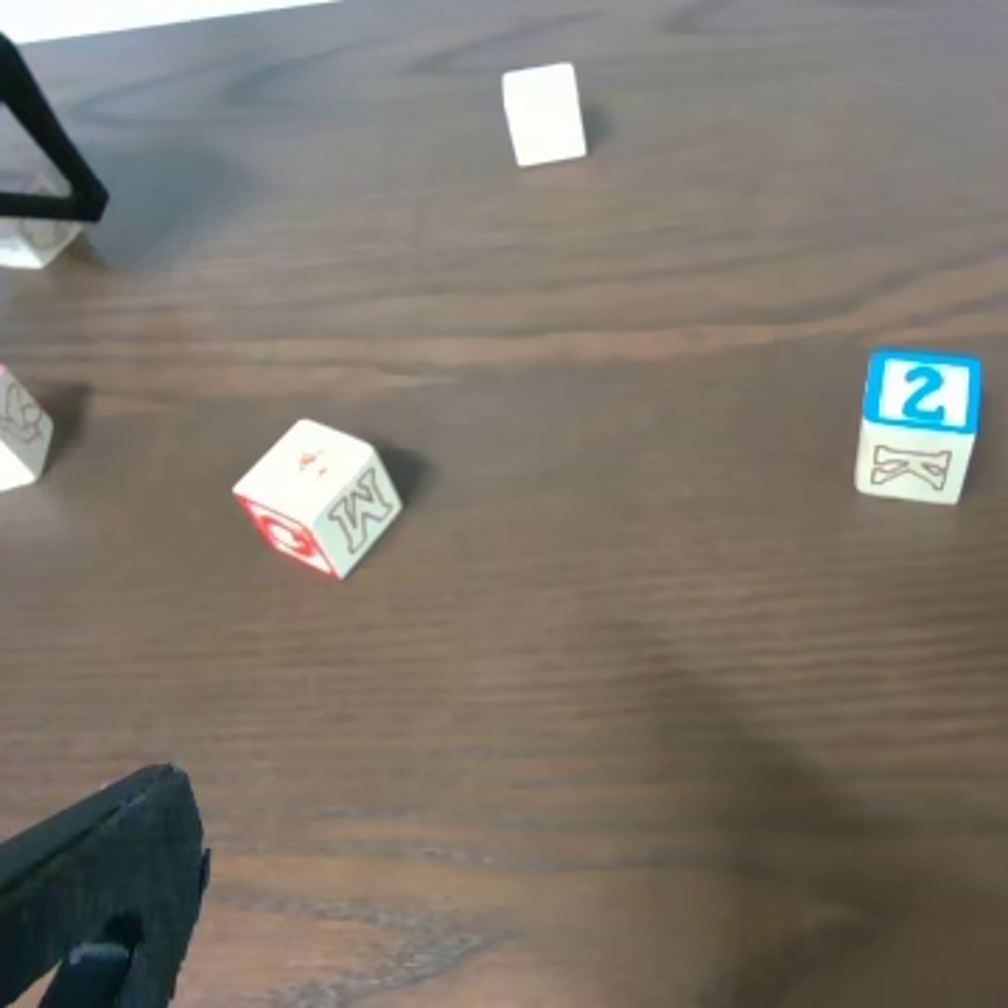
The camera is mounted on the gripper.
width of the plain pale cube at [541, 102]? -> 0.030 meters
